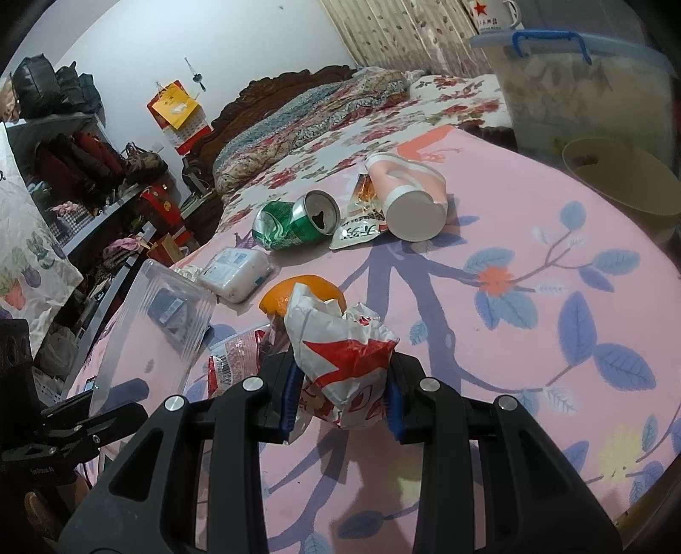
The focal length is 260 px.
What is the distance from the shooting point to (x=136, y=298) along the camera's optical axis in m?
0.129

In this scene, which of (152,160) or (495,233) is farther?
(152,160)

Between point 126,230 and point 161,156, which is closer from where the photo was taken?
point 126,230

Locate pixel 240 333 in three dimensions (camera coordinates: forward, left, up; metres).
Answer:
(0.235, 0.095, -0.057)

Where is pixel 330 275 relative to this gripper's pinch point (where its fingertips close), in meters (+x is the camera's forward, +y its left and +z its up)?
(0.120, 0.011, 0.035)

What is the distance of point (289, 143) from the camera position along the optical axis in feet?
4.339

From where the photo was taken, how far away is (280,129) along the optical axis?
166.0cm

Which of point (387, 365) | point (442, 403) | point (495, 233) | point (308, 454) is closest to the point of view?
point (442, 403)

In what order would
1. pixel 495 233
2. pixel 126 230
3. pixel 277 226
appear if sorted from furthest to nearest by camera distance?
pixel 126 230, pixel 277 226, pixel 495 233

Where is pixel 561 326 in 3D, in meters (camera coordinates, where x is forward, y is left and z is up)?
(0.114, -0.134, -0.032)

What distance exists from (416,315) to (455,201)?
14.5cm

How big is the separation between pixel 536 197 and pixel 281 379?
0.859ft

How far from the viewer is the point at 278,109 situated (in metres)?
1.924

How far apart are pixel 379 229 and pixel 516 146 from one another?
1.813 ft

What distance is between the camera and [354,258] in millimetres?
251

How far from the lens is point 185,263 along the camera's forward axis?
0.547 metres

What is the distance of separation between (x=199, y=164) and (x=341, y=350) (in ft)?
8.107

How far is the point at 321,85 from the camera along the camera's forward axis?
75.05 inches

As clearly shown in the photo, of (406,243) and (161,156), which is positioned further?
(161,156)

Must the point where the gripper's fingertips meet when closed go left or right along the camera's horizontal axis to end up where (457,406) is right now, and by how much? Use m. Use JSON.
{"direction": "right", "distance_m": 0.033}

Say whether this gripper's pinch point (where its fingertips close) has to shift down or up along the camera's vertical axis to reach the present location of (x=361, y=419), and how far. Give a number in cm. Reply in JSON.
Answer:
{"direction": "down", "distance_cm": 2.2}

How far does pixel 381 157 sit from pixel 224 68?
2415 mm

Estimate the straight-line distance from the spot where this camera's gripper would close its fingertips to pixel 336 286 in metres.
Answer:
0.094

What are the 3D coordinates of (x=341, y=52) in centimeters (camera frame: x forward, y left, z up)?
(180.5, -1.3, 207.1)

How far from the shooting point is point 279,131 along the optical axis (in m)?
1.616

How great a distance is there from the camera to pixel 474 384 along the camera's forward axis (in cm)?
12.2

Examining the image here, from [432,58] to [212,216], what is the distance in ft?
6.337
